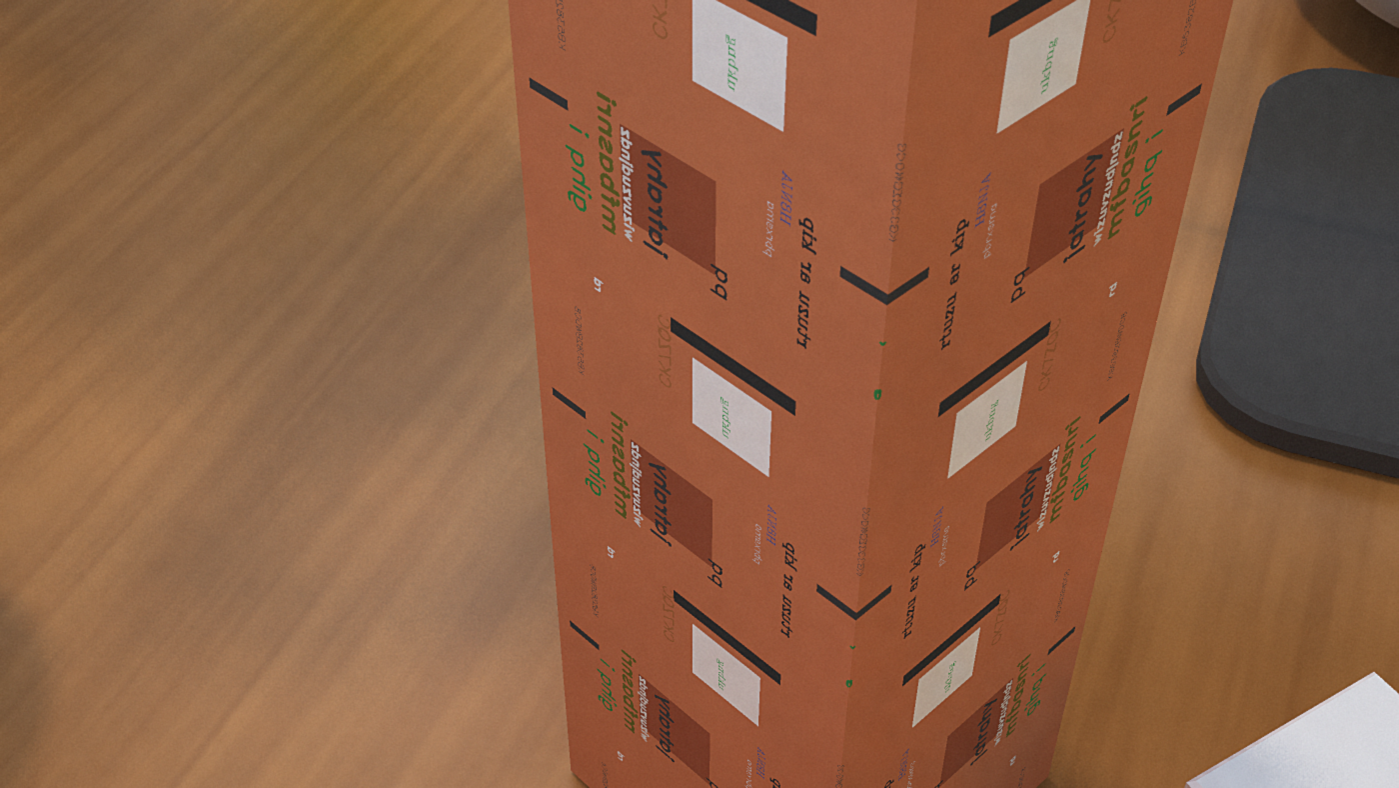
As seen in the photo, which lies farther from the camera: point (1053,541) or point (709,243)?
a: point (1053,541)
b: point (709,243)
a
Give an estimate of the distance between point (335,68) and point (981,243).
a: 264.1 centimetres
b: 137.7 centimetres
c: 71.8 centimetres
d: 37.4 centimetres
d
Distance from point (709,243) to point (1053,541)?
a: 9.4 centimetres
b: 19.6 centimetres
a
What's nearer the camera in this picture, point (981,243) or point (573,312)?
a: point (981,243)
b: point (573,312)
a
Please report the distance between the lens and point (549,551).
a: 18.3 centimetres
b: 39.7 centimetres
b
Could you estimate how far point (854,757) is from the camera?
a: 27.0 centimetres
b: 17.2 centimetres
a
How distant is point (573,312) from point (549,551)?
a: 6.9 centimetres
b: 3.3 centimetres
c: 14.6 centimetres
c
